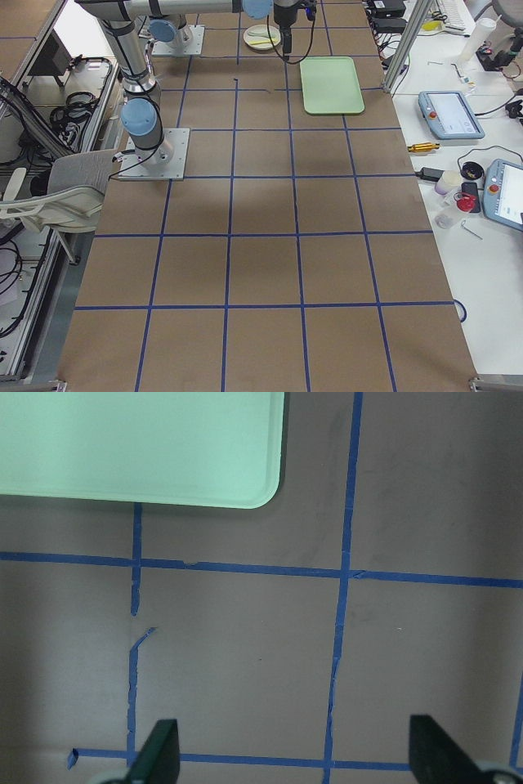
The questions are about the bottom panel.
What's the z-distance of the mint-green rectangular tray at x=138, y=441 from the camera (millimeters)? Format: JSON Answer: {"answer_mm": 419}
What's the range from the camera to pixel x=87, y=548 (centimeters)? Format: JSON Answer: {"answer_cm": 43.5}
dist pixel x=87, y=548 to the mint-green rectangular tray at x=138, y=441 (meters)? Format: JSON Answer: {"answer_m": 0.134}
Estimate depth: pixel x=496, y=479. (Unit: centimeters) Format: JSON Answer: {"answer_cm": 43.4}
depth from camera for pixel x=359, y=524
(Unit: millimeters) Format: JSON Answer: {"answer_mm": 437}
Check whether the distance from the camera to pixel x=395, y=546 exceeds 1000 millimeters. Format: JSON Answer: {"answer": false}
